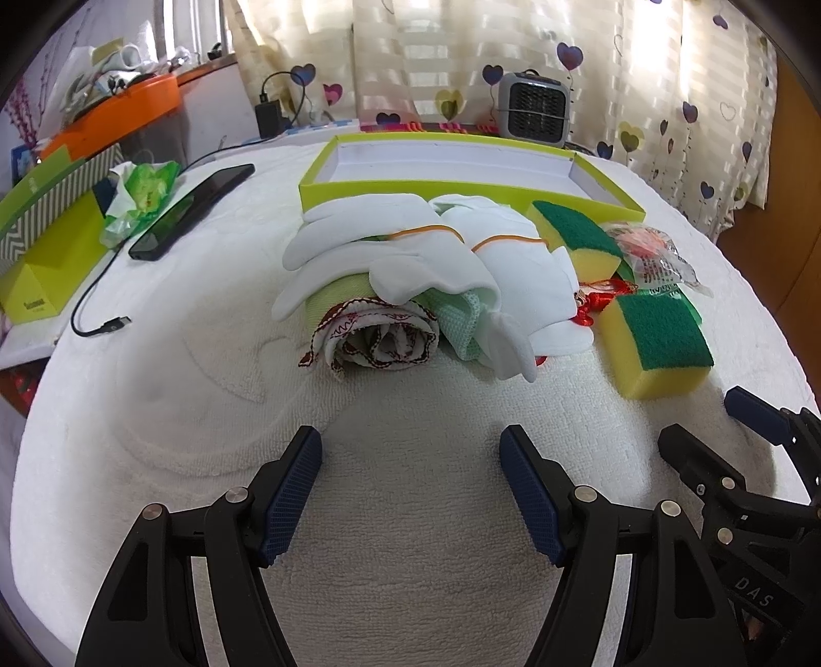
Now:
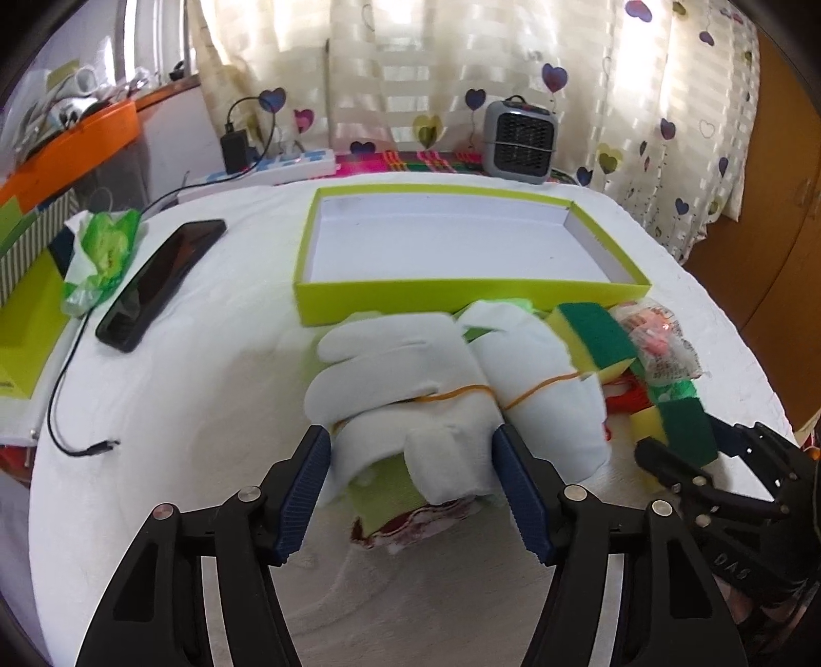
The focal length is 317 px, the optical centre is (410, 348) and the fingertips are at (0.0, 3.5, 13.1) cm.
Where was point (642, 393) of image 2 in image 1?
[628, 292]
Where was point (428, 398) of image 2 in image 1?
[395, 235]
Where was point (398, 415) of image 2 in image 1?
[366, 247]
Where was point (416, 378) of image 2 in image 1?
[385, 222]
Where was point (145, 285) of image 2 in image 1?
[179, 212]
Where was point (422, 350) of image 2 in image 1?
[390, 203]
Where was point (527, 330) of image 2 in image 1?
[496, 210]
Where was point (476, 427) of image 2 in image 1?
[438, 254]
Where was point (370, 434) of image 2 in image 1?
[338, 259]
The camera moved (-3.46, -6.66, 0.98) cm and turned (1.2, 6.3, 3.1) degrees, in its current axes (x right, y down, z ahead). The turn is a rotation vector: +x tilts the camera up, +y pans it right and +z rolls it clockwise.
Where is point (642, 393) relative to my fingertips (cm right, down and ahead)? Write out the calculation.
Same point in image 1: (628, 292)
Lens distortion: too large to triangulate
Estimated depth ≈ 16.7 cm
Right of the camera ≈ 15.4 cm
Down from the camera ≈ 3.0 cm
Offset = (right, down, depth) - fingertips = (15.4, 3.0, 16.7) - (0.0, 3.5, 13.1) = (15.4, -0.5, 3.6) cm
Would the fingertips close on that exact spot? no
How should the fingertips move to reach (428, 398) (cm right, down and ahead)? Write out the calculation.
Same point in image 1: (395, 235)
Lens distortion: small
Without the rotation = (395, 235) rotated by (-1.2, -6.3, -3.1) degrees = (354, 243)
Disparity in y = 243 - 398 = -155 px
Pixels from centre = 243 - 348 = -105 px
Depth = (focal length * move down - pixels from centre * move ahead) / disparity = (317 * (-6.66) - (-105) * 0.98) / (-155) = (-2111.22 - (-102.9)) / (-155) = -2008.32 / (-155) = 13.0 cm
Right of the camera = (x - centre x) * depth / focal length = (428 - 410) * 13.0 / 317 = 0.7 cm
Down from the camera = (y - centre y) * depth / focal length = (398 - 348) * 13.0 / 317 = 2.1 cm
Offset = (right, down, depth) - fingertips = (0.7, 2.1, 13.0) - (0.0, 3.5, 13.1) = (0.7, -1.4, -0.1) cm
Would the fingertips close on that exact spot? maybe
